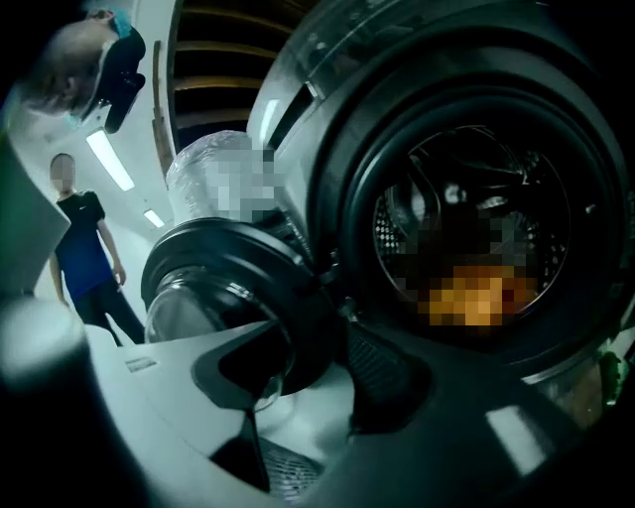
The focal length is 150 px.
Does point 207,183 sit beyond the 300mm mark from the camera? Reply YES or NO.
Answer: YES
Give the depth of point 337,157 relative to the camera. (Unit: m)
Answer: roughly 0.159m
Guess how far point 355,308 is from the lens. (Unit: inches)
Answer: roughly 11.4in
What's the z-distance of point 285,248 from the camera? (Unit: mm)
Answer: roughly 239mm
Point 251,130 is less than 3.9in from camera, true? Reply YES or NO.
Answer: NO
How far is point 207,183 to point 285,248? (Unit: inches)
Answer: roughly 17.0in
